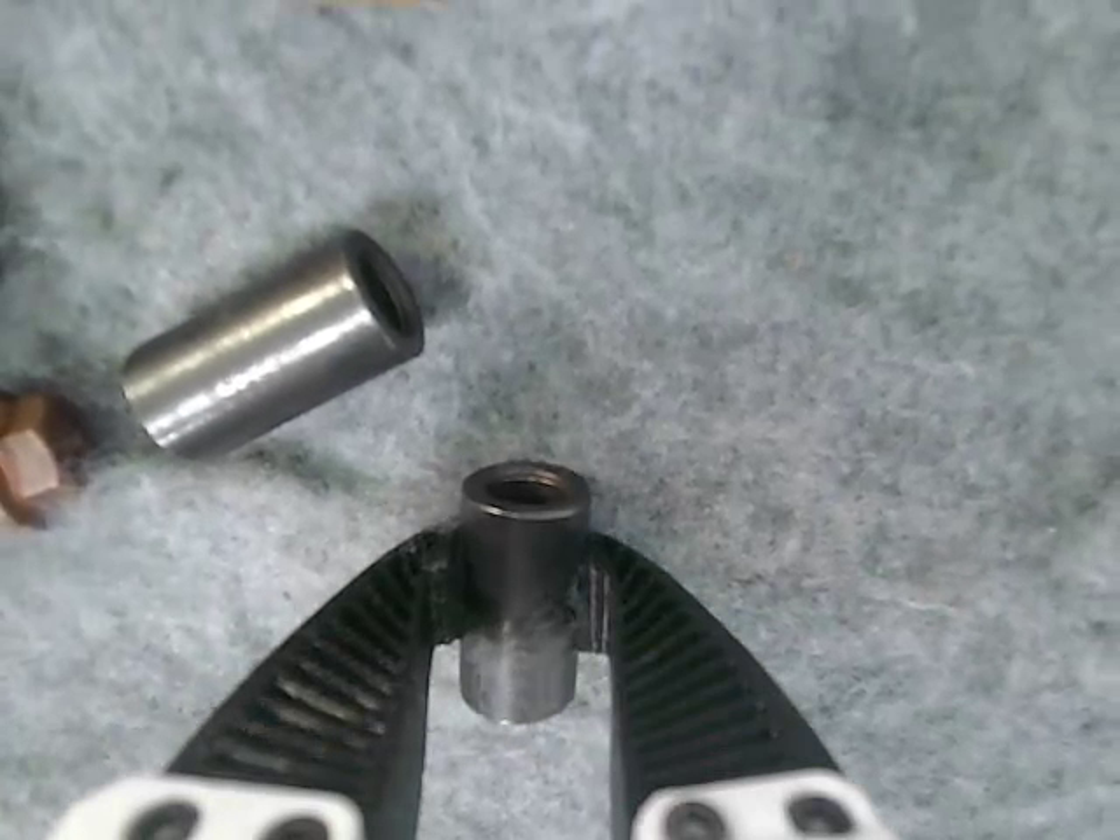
1. how long the loose sleeve located at (x=272, y=366) is?
A: 0.8 inches
B: 1.5 inches
B
2. At what distance from the camera does the dark metal sleeve located at (x=522, y=674) appear?
A: 0.9 inches
B: 2.0 inches
C: 4.3 inches
C
3. I'm about to grab the loose sleeve located at (x=272, y=366). How wide is it?
0.7 inches
